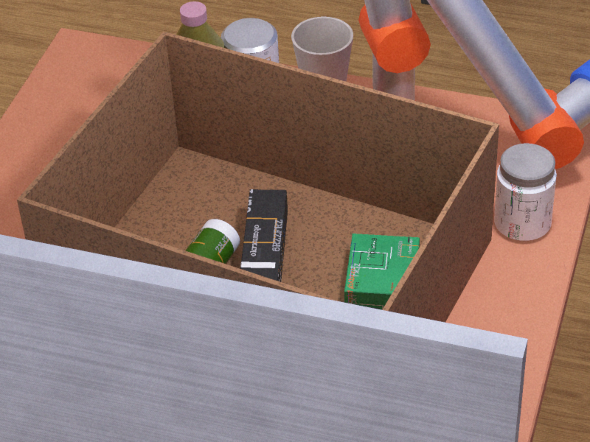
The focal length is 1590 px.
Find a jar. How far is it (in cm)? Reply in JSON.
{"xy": [525, 191], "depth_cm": 170.3}
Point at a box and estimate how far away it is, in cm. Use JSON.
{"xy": [377, 267], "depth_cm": 169.8}
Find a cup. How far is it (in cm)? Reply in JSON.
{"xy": [323, 46], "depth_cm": 195.5}
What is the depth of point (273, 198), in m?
1.770
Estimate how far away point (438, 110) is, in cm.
166.4
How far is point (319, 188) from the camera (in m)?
1.828
